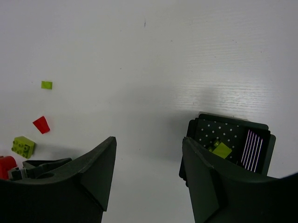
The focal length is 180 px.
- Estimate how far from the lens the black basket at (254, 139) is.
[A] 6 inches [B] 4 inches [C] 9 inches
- [C] 9 inches
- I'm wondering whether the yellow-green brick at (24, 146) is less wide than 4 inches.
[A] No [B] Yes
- [B] Yes
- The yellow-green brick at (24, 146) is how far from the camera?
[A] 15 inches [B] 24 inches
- [A] 15 inches
